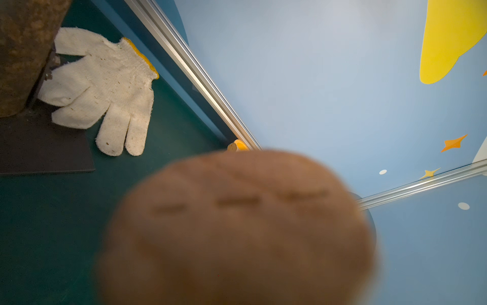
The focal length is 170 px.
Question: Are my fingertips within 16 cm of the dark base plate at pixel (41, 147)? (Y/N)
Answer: N

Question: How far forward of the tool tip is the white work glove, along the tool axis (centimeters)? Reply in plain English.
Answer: To be level with the white work glove, the gripper must still advance 19.9 cm.

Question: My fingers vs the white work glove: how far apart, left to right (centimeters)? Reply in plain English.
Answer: With respect to the gripper tips, the lateral displacement of the white work glove is 18.5 cm left.

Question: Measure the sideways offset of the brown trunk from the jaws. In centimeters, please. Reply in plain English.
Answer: The side offset from the fingertips to the brown trunk works out to 11.4 cm left.

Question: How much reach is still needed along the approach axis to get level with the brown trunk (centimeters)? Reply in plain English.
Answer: The remaining forward travel before the fingers are even with the brown trunk is 6.1 cm.

